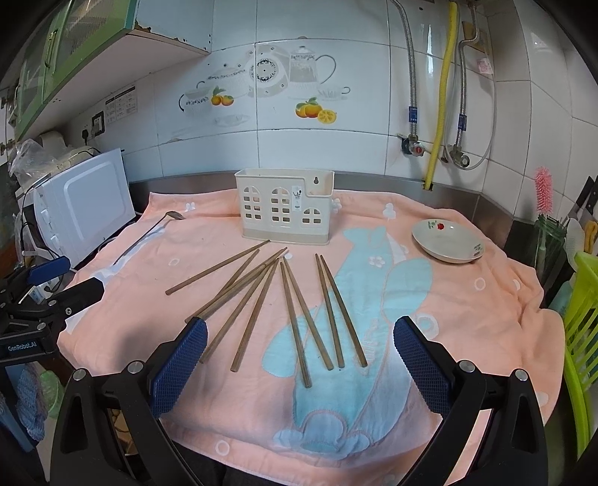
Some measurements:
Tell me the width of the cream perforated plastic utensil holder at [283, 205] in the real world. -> About 187 mm
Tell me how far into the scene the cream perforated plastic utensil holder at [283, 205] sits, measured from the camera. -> About 436 mm
